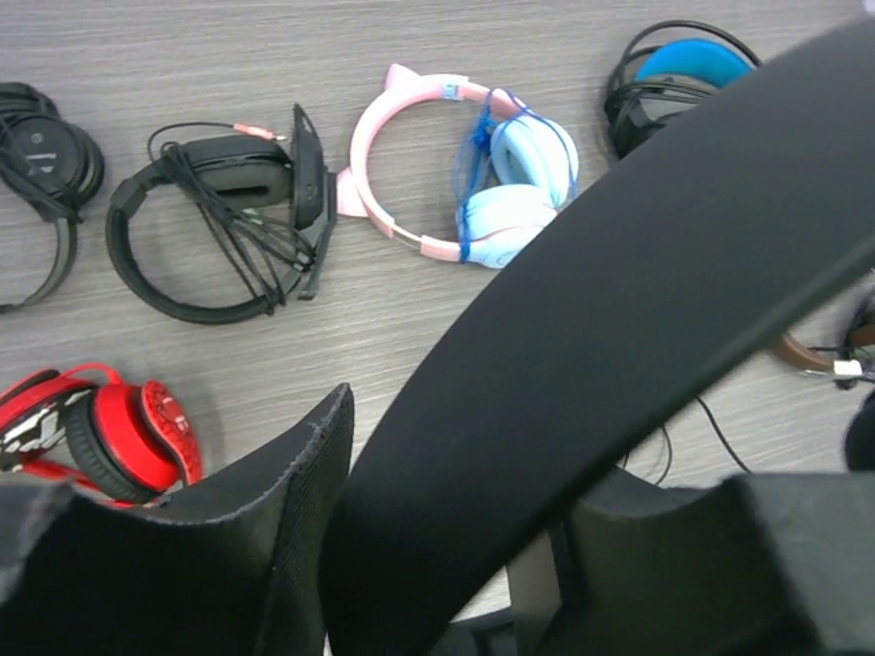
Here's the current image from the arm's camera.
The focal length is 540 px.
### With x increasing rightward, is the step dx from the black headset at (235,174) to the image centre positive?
yes

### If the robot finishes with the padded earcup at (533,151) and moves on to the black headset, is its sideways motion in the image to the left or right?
left

